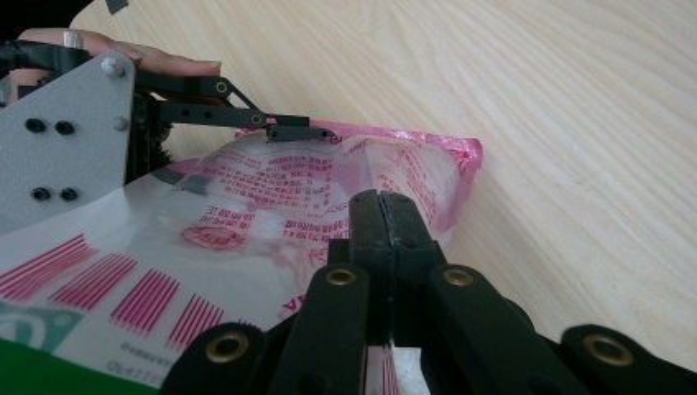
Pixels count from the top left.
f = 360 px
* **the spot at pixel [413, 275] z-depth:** 8 cm.
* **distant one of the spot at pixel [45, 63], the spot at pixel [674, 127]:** The spot at pixel [674, 127].
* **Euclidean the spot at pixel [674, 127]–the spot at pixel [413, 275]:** 24 cm.
